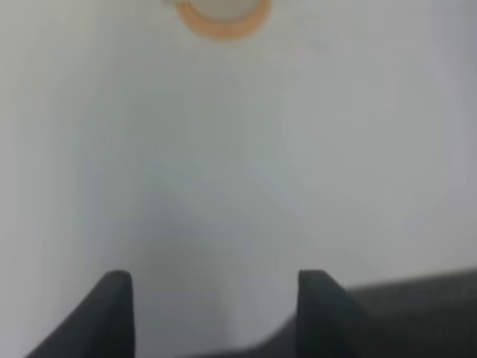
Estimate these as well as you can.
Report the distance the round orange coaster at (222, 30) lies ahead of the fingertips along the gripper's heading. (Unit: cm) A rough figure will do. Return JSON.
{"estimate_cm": 22}
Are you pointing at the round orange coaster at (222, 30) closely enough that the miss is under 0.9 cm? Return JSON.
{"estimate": false}
